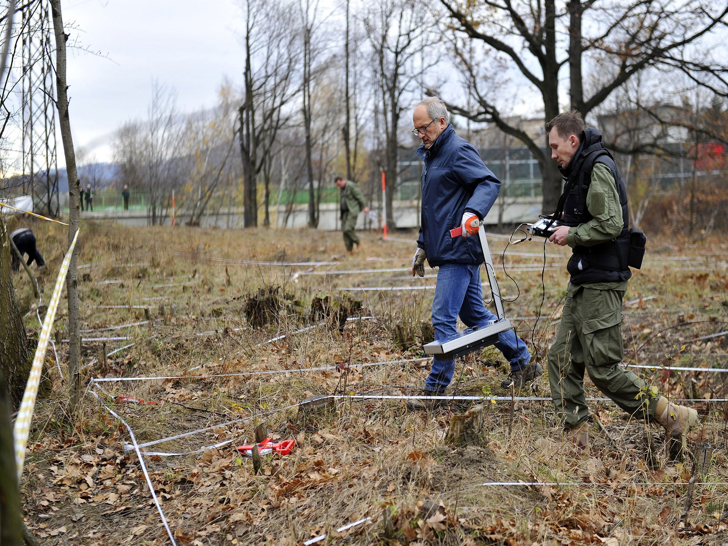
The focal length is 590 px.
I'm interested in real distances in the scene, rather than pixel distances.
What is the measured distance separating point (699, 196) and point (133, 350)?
30.1m

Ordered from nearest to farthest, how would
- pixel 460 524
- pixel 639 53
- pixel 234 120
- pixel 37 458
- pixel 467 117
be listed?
pixel 460 524, pixel 37 458, pixel 639 53, pixel 467 117, pixel 234 120

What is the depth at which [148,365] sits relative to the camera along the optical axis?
17.9 ft

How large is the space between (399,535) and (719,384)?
4157 mm

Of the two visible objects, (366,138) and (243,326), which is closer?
(243,326)

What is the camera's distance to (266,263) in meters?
10.3

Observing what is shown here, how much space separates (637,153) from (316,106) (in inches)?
840

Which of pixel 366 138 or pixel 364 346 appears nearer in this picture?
pixel 364 346

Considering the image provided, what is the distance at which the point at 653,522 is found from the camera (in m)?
3.01

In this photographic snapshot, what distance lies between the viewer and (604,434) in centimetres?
411

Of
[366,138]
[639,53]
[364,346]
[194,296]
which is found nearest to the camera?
[364,346]

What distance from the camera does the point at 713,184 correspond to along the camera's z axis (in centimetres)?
2948

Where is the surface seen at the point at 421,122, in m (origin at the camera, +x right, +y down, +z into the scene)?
(0.42, -1.10, 4.36)

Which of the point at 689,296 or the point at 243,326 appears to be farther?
the point at 689,296

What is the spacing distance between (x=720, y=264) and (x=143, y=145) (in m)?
21.2

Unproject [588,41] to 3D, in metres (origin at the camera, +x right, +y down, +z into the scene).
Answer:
(6.21, -6.41, 16.41)

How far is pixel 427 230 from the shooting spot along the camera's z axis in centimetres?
451

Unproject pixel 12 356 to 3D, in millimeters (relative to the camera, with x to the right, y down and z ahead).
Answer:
(-2397, 569, 4043)

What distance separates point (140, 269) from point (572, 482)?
8.62 m

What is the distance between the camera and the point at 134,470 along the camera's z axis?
12.0 feet

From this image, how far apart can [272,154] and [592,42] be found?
25.3 meters

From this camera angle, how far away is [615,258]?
3.57 m

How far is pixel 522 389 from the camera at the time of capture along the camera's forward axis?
4.71 m
